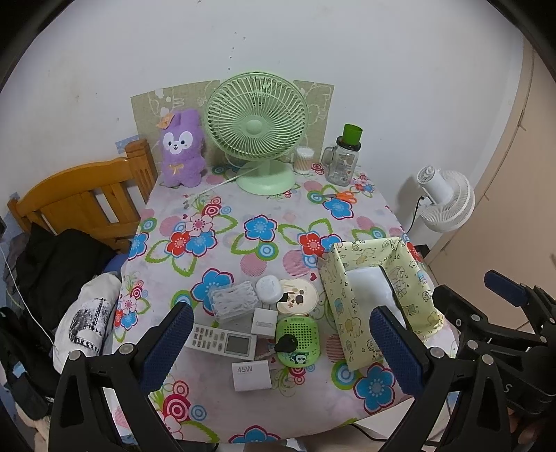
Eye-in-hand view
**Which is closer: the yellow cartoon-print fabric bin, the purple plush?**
yellow cartoon-print fabric bin

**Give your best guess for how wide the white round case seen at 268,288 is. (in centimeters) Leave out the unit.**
4.7

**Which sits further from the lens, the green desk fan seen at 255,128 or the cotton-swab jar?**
cotton-swab jar

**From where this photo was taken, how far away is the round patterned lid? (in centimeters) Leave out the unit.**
37.9

